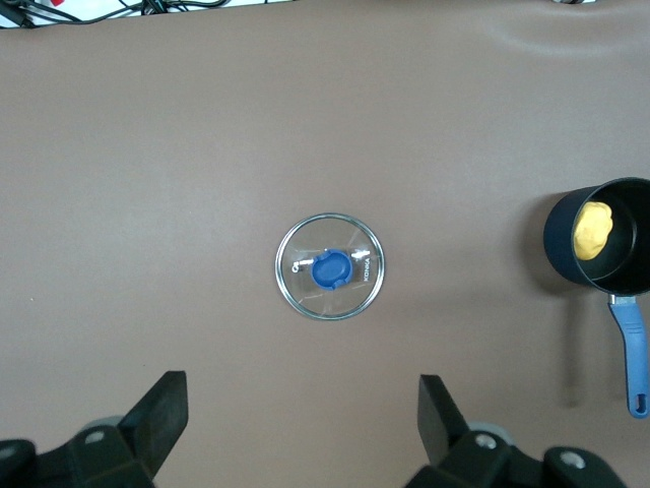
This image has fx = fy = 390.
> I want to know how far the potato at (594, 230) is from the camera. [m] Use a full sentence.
The distance between the lens and the potato at (594, 230) is 0.602 m.
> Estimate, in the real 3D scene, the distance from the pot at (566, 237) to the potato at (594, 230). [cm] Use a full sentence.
The actual distance between the pot at (566, 237) and the potato at (594, 230) is close to 6.5 cm.
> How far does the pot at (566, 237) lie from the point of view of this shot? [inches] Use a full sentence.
The pot at (566, 237) has a depth from the camera of 22.8 in.
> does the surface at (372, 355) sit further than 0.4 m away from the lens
Yes
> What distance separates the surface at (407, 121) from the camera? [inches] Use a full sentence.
Along the camera's viewing axis, the surface at (407, 121) is 24.8 in out.
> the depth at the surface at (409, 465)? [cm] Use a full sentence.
Seen from the camera, the surface at (409, 465) lies at a depth of 65.1 cm.
